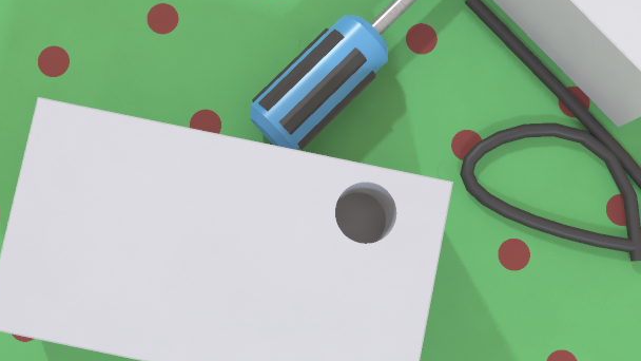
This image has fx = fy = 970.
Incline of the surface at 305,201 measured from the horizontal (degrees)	0
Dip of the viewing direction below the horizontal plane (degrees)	84
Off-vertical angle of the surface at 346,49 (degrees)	84
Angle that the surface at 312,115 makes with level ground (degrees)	53
